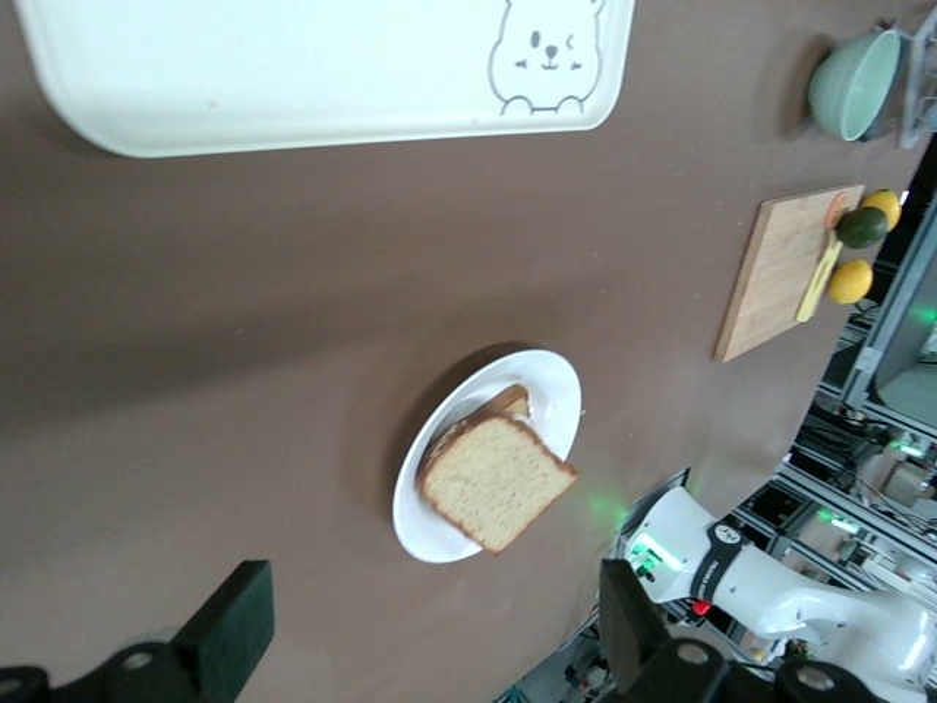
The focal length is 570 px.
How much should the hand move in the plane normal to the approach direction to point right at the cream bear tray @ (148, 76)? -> Move 141 mm to the left and 184 mm up.
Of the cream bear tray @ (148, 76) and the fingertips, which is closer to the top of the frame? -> The cream bear tray @ (148, 76) is nearer the top of the frame than the fingertips.
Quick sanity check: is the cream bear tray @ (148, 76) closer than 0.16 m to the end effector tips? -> no
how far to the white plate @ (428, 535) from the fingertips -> It measures 384 mm.
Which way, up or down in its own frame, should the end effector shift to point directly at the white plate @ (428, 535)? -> In the gripper frame, pointing straight at the white plate @ (428, 535) requires the gripper to move down.
